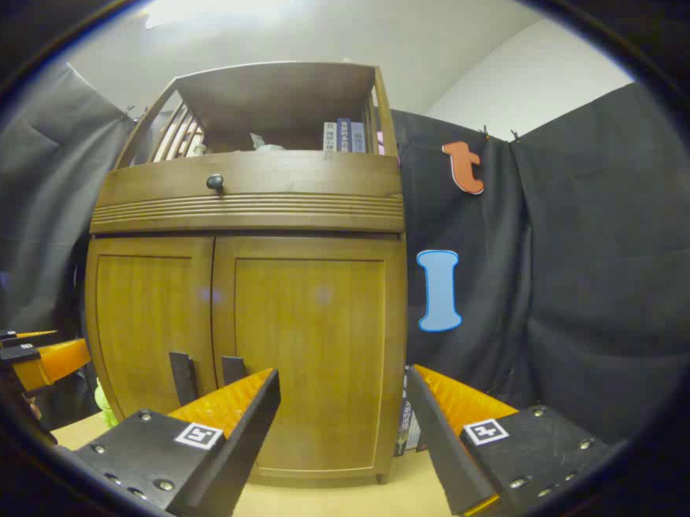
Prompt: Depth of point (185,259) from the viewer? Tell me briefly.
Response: Point (185,259) is at a depth of 31.6 centimeters.

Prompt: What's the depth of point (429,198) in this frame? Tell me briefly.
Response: From where the picture was taken, point (429,198) is about 84.0 centimeters away.

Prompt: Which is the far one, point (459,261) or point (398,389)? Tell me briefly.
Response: Of point (459,261) and point (398,389), the more remote from the camera is point (459,261).

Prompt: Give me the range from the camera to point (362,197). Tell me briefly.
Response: The distance between the lens and point (362,197) is 36.2 centimeters.

